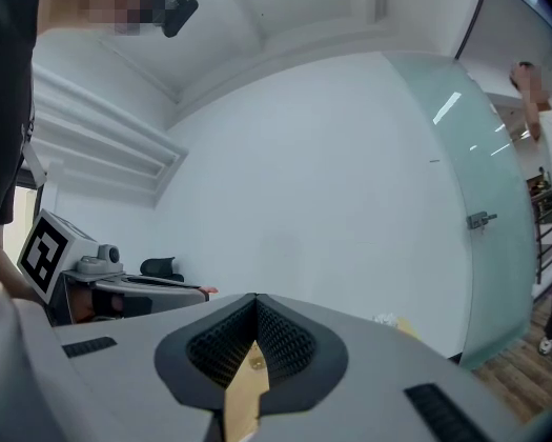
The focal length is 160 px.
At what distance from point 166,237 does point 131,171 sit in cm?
76.7

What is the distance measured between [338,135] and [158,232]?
1719mm

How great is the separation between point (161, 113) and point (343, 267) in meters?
2.467

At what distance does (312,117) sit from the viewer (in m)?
0.971

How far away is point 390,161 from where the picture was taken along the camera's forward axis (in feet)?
2.675

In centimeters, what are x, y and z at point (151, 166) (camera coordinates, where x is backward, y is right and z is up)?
(-134.5, -130.8, 58.3)

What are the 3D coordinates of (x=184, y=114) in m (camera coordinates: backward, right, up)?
(-1.552, -1.109, 1.337)

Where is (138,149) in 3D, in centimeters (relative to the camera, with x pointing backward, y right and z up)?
(-104.9, -122.3, 64.7)

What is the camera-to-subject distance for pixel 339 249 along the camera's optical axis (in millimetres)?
865

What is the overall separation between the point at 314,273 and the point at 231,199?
2.406 feet

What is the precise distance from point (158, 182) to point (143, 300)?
1.763 meters

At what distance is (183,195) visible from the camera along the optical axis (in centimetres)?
123.8

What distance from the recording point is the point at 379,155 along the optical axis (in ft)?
2.747

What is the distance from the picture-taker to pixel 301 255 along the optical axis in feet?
3.021

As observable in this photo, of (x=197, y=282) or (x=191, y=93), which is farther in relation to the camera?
(x=191, y=93)

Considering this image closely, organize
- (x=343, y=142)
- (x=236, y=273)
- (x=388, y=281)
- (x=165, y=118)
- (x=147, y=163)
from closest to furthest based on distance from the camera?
(x=388, y=281) → (x=343, y=142) → (x=236, y=273) → (x=147, y=163) → (x=165, y=118)

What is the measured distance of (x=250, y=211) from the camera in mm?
1037

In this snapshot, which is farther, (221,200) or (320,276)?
(221,200)

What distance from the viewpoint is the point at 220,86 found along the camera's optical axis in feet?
4.673

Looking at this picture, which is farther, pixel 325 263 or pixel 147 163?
pixel 147 163

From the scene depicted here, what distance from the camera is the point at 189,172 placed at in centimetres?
124.3

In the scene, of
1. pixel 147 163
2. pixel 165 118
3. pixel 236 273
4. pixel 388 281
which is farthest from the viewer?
pixel 165 118

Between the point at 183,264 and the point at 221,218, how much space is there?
0.545 metres
